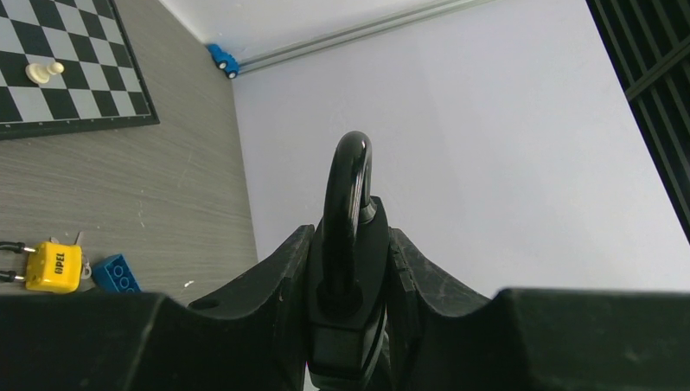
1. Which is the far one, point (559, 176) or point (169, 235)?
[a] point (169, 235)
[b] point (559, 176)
[b]
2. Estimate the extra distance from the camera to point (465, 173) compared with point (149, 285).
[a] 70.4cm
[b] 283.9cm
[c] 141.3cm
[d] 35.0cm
[d]
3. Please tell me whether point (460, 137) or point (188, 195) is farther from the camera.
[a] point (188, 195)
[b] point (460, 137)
[b]
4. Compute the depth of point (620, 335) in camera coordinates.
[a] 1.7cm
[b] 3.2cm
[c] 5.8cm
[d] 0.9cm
[b]
